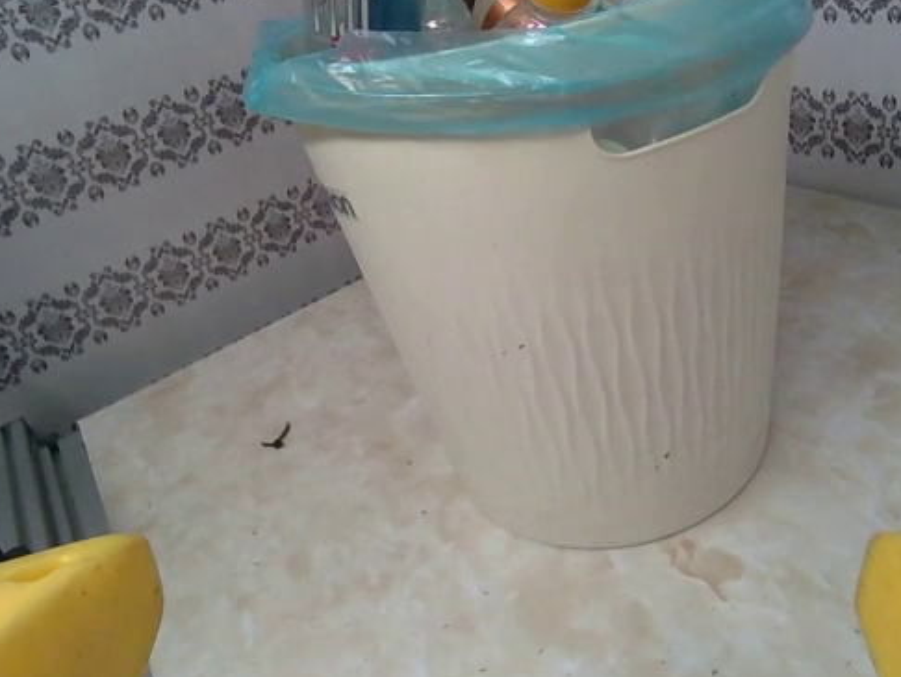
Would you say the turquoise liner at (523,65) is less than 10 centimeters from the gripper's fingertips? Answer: no
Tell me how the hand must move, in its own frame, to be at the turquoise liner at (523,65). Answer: 0.7 centimeters to the right; 3.3 centimeters up; 20.4 centimeters forward
